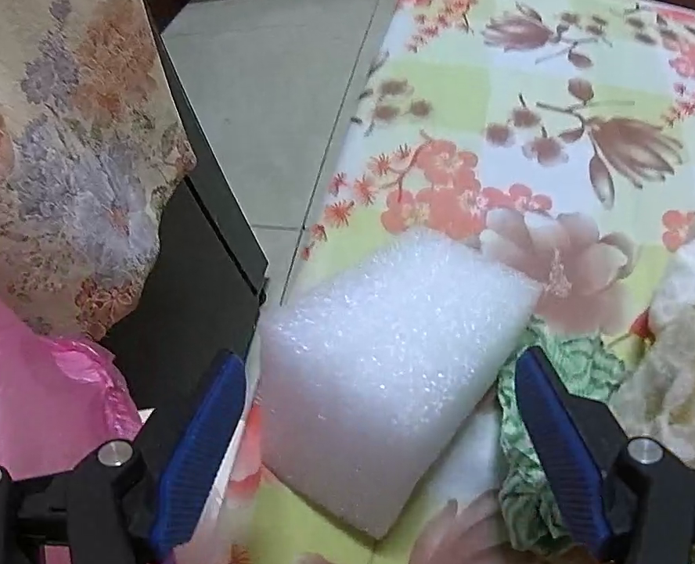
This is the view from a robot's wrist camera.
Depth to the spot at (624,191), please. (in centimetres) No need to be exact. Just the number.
20
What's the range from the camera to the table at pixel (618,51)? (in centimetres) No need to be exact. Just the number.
25
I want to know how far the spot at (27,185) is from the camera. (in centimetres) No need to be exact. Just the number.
28
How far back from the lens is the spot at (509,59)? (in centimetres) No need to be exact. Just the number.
26
